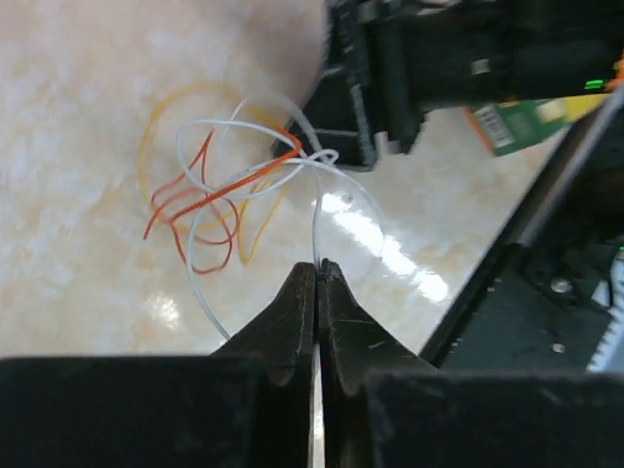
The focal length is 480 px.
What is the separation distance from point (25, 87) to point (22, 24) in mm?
46

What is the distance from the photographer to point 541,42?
229 mm

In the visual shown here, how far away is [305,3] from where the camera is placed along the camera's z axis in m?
0.38

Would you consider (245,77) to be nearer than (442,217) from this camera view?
Yes

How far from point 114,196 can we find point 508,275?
0.32 m

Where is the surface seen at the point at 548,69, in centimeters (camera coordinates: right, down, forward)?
(12.0, -8.4, 24.0)

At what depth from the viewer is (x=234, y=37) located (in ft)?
1.21

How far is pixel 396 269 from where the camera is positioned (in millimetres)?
385

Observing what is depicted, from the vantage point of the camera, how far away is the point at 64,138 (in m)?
0.34

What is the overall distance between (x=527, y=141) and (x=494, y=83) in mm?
134

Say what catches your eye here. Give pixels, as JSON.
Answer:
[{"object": "white cable", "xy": [314, 225]}]

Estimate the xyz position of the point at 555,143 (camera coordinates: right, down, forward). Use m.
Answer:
(0.221, -0.082, 0.430)

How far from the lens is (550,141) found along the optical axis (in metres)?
0.43

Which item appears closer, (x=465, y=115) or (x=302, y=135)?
(x=302, y=135)

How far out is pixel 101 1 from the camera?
0.35m

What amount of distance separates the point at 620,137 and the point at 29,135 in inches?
19.39

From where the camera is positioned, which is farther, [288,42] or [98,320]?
[288,42]

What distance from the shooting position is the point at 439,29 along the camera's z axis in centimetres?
25.4
